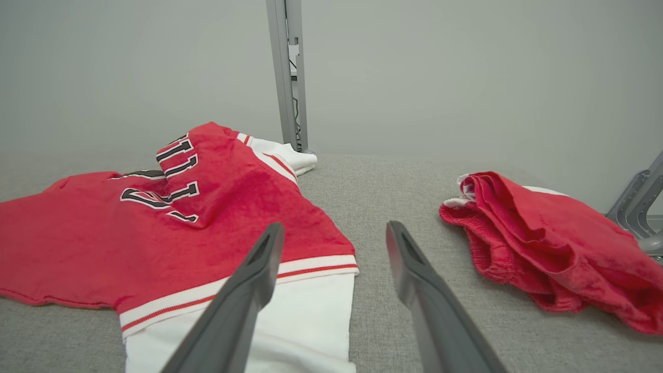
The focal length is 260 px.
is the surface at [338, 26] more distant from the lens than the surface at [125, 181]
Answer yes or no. yes
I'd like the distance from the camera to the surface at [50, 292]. 17.4 centimetres
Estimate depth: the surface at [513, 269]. 17.8 centimetres
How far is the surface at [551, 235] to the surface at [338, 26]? 57.0 centimetres
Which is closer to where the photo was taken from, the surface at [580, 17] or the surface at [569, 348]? the surface at [569, 348]
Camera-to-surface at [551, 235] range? 16.5 centimetres
